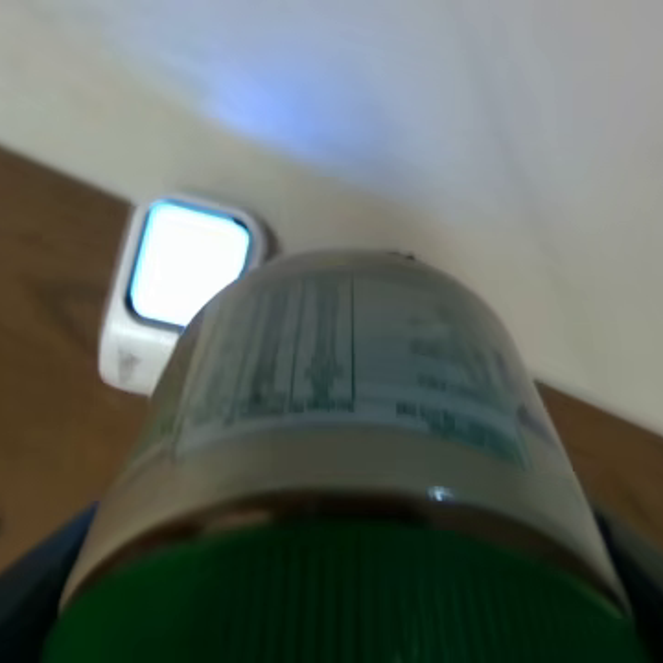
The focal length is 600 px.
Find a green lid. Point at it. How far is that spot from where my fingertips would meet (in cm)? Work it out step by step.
Where the fingertips would meet: pixel (330, 548), depth ≈ 9.5 cm
Green lid: pixel (314, 592), depth ≈ 5.3 cm
Forward = object depth - fingertip depth = 5.3 - 9.5 = -4.2 cm
Right of the fingertips ≈ -0.1 cm
Down from the fingertips ≈ -1.1 cm
Total distance = sqrt(forward^2 + right^2 + down^2) = sqrt((-4.2)^2 + (-0.1)^2 + (-1.1)^2) = 4.3 cm
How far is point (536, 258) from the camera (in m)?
0.427
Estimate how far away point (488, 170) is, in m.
0.378
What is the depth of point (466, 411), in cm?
7.4
